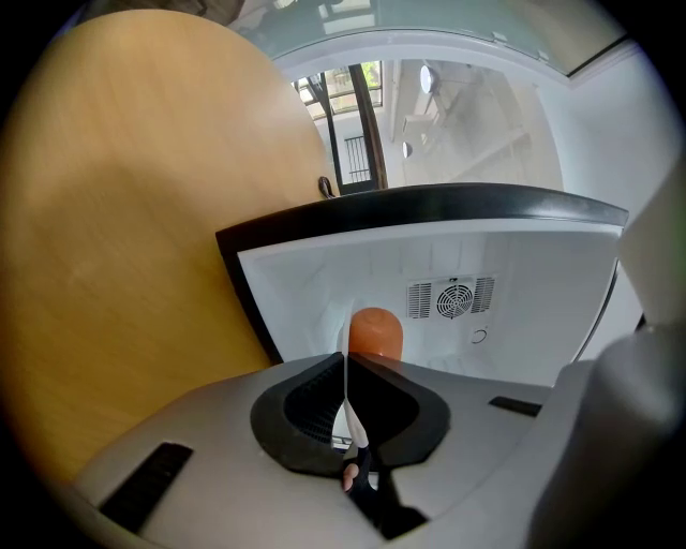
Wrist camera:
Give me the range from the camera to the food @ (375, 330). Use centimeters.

11.9cm

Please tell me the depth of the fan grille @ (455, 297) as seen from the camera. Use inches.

12.1in

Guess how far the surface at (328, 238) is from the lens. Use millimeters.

99mm

